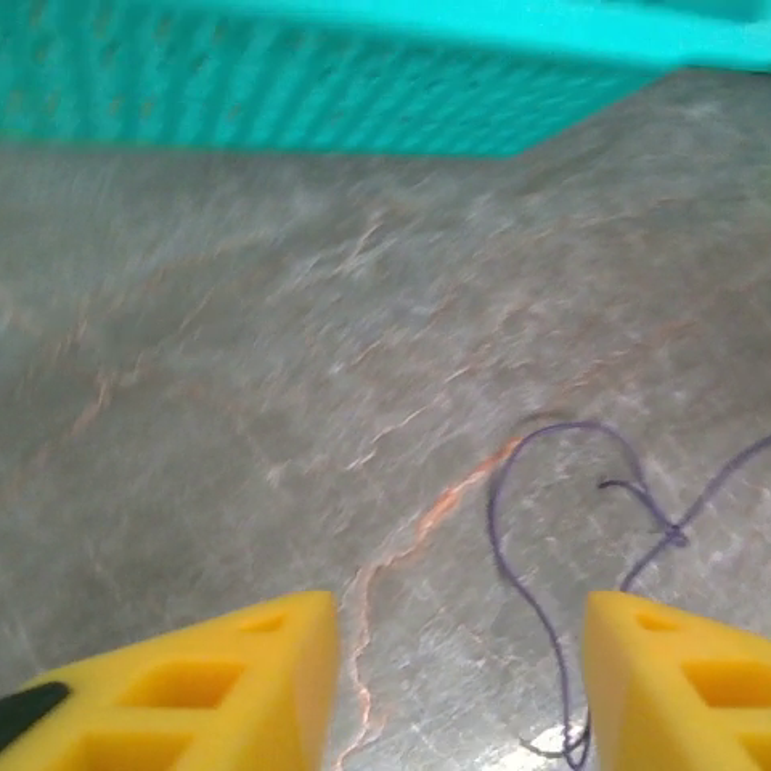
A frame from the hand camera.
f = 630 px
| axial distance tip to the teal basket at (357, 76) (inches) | 4.5 |
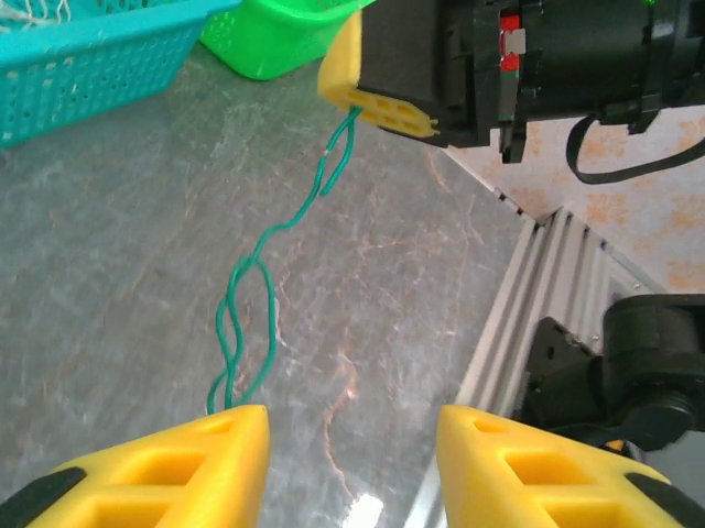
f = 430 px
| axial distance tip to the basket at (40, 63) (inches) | 6.8 |
